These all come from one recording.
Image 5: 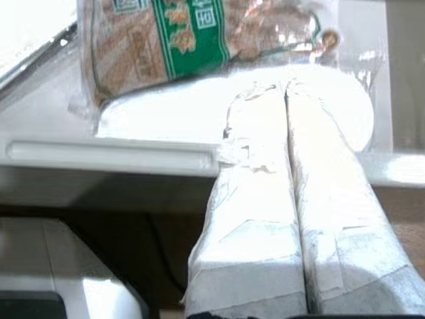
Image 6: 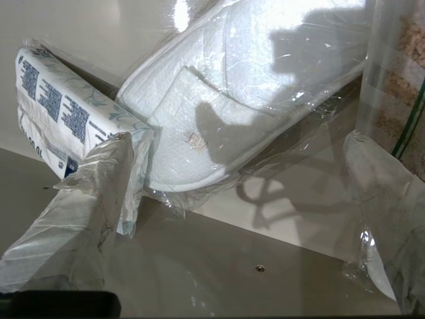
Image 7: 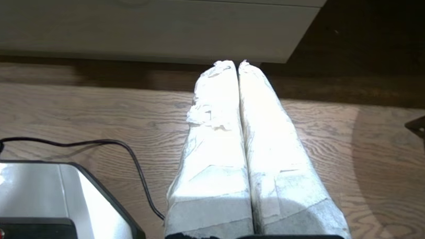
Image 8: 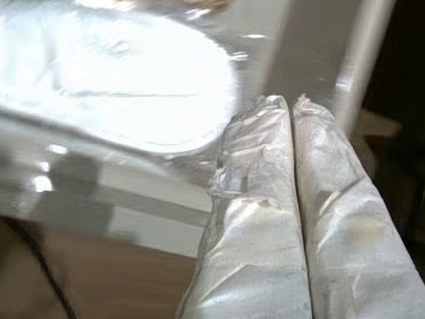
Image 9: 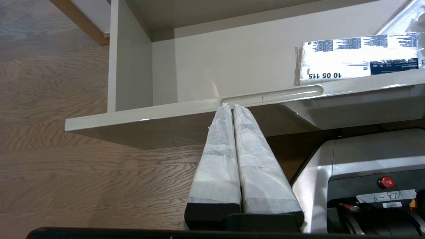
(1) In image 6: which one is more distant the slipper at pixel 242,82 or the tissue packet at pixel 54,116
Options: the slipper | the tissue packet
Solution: the tissue packet
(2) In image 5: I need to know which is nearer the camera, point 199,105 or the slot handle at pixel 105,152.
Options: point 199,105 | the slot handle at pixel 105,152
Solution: the slot handle at pixel 105,152
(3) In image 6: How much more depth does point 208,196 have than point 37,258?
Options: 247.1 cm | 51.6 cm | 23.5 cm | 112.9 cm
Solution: 23.5 cm
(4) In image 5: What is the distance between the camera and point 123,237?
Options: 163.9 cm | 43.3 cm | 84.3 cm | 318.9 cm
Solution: 84.3 cm
